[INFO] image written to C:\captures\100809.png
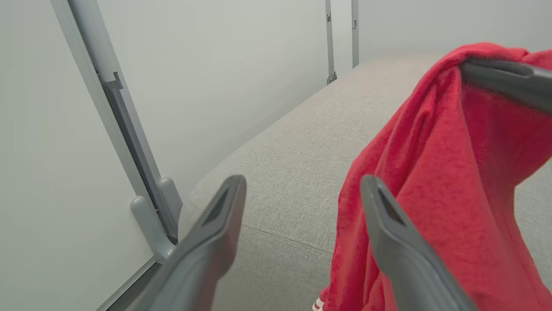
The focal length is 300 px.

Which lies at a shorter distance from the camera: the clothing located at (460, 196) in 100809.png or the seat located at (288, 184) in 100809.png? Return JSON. {"answer": "clothing"}
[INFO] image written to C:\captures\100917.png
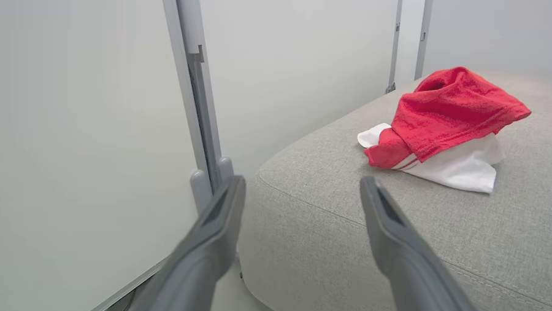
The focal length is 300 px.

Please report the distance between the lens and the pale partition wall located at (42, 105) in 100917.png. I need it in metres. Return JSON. {"answer_m": 0.471}
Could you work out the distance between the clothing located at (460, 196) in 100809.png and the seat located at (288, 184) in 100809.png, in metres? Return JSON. {"answer_m": 0.326}
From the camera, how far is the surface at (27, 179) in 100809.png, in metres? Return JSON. {"answer_m": 0.538}
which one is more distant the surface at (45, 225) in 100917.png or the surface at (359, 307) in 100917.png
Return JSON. {"answer": "surface at (45, 225) in 100917.png"}
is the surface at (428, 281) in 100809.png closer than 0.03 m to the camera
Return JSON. {"answer": false}
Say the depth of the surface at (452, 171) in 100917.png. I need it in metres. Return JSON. {"answer_m": 0.347}
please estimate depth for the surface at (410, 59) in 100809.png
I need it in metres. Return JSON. {"answer_m": 0.954}
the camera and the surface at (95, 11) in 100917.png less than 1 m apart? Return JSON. {"answer": true}
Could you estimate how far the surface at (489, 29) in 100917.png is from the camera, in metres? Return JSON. {"answer_m": 1.010}
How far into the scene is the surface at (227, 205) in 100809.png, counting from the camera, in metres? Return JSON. {"answer_m": 0.092}
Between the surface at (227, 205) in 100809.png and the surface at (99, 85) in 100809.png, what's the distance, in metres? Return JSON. {"answer_m": 0.641}
